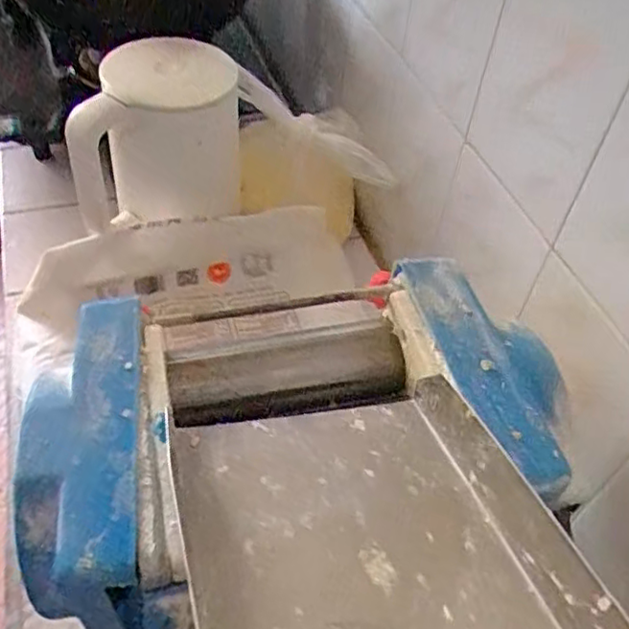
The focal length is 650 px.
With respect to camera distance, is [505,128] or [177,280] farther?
[177,280]

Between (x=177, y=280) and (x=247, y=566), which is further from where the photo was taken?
(x=177, y=280)

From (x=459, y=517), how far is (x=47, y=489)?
0.703ft

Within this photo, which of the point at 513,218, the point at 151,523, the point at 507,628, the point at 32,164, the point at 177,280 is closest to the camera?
the point at 507,628

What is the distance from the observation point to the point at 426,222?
0.687 meters

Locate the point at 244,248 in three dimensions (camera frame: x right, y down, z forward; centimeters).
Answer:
(-8.1, -7.5, 74.1)

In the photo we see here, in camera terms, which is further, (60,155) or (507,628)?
(60,155)

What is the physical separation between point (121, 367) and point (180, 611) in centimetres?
13.8

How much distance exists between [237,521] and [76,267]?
1.520 ft

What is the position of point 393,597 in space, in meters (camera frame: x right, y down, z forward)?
(0.037, 0.132, 0.303)

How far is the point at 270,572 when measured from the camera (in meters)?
0.308

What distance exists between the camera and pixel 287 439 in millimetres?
383

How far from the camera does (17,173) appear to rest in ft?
2.884

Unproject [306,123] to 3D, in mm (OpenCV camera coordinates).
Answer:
(-9, -214, 724)

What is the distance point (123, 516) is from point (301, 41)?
0.744m

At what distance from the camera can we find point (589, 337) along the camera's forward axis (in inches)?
18.66

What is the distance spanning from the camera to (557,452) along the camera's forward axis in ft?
1.195

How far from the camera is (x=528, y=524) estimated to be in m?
0.314

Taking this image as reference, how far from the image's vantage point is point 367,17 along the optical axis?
70.5 cm

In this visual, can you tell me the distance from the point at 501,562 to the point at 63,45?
831 millimetres

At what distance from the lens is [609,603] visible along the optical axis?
264 mm

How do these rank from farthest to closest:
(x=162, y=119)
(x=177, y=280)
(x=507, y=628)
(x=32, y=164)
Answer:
1. (x=32, y=164)
2. (x=177, y=280)
3. (x=162, y=119)
4. (x=507, y=628)
